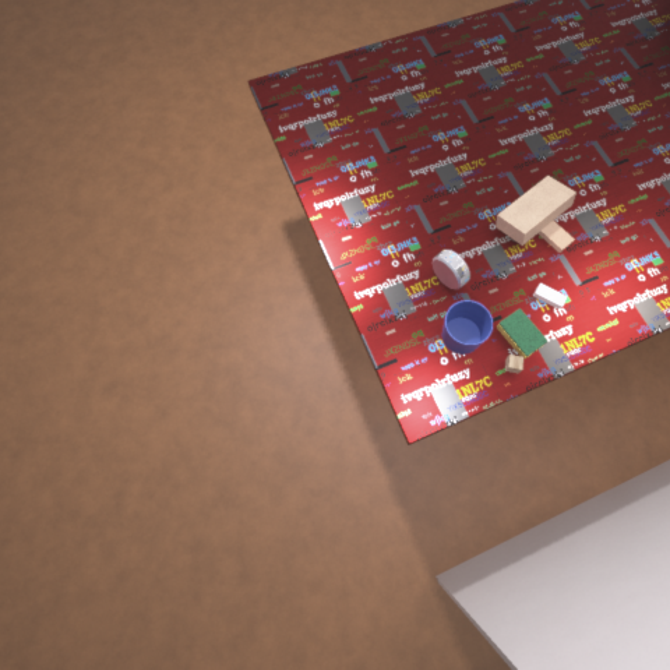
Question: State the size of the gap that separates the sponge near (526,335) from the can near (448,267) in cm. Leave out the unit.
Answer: 11

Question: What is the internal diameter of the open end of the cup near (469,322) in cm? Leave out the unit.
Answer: 9

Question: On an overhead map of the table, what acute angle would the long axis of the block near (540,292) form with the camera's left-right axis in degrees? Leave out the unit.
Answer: 32

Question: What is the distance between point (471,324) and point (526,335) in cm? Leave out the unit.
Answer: 12

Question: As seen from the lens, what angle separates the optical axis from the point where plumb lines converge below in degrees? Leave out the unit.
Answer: 20

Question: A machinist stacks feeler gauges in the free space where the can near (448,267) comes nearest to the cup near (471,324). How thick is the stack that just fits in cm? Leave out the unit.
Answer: 5

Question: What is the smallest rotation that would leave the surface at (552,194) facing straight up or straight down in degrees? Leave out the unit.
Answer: 12

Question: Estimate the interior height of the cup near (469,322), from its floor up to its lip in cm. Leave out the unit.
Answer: 7

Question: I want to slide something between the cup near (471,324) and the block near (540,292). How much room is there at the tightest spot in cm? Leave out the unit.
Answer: 15

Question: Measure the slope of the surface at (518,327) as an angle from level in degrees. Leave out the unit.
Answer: 0

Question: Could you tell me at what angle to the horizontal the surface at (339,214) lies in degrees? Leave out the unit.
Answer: 0

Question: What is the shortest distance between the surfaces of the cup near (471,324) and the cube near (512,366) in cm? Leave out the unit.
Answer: 6

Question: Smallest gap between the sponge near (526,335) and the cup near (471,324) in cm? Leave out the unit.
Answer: 4

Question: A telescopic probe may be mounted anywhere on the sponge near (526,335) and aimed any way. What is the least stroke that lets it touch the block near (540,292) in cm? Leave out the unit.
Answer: 6

